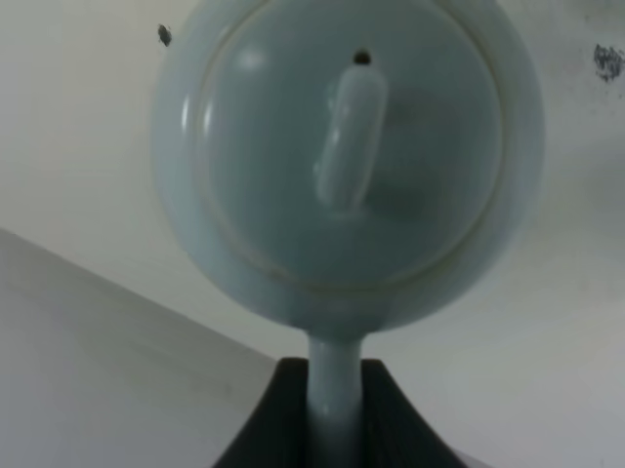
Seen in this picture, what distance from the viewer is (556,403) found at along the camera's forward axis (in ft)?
1.106

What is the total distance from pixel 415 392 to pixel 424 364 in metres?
0.033

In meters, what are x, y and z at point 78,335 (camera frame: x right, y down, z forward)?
(-0.173, 0.077, 0.442)

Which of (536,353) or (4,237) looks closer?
(536,353)

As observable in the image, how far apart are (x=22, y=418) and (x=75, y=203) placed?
152 millimetres

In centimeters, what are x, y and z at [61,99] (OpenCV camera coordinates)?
(-13.6, -7.1, 32.4)

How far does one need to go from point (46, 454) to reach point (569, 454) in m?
0.332

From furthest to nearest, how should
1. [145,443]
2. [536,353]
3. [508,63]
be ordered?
[145,443]
[536,353]
[508,63]

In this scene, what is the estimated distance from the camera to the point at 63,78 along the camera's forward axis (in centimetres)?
31.1

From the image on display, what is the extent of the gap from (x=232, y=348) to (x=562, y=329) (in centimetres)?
23.6

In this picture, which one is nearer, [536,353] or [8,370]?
[536,353]

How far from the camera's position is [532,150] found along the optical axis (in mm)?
234

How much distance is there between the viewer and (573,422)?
1.123 feet

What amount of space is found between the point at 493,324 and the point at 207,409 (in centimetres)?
22.1

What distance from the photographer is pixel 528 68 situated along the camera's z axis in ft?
0.707

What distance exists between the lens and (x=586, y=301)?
0.280 metres

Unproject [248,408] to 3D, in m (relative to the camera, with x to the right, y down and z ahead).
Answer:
(-0.047, 0.128, 0.433)

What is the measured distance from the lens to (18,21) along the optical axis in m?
0.297

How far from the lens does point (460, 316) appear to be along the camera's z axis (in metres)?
0.320

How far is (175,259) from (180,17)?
0.175 meters

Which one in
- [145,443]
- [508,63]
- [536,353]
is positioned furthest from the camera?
[145,443]

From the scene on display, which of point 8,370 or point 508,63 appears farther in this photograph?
point 8,370

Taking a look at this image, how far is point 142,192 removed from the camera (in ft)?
1.155
